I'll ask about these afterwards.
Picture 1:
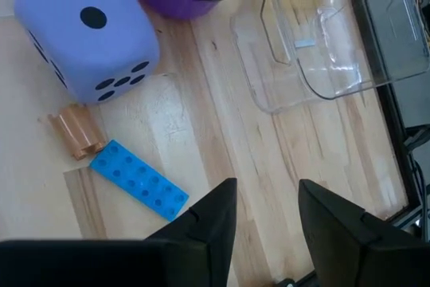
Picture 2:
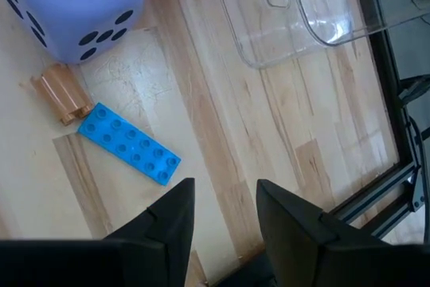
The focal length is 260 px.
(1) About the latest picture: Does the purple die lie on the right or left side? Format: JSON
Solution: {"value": "left"}
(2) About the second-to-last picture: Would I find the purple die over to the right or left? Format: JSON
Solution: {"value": "left"}
